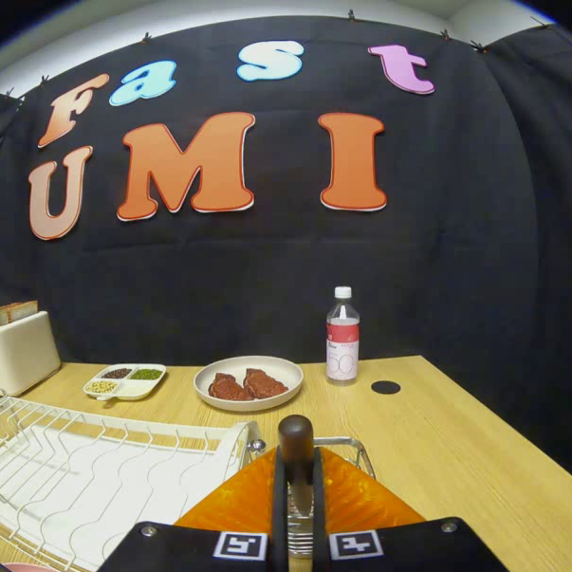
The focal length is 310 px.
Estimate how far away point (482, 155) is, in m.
0.575
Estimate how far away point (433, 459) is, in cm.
29.8
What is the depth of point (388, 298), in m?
0.665
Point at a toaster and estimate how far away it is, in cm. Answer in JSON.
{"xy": [32, 359], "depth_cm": 45.9}
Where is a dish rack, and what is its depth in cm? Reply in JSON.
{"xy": [57, 473], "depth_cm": 23.7}
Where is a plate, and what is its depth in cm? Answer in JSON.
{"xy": [281, 369], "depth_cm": 57.0}
